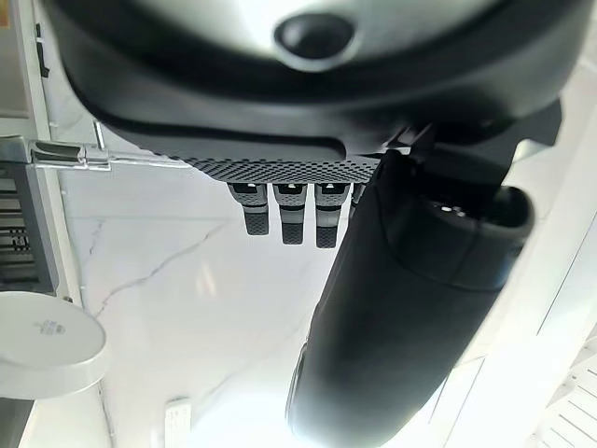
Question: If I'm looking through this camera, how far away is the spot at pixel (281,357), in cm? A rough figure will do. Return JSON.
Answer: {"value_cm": 92}

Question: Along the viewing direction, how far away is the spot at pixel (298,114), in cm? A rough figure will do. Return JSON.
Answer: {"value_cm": 5}

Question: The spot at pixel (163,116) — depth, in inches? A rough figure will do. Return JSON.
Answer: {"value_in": 2}

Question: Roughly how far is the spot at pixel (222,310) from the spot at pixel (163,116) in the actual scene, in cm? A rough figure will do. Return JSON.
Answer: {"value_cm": 75}

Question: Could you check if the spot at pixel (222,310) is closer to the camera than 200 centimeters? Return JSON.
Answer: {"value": true}

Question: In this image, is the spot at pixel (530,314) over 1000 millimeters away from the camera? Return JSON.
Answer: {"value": true}

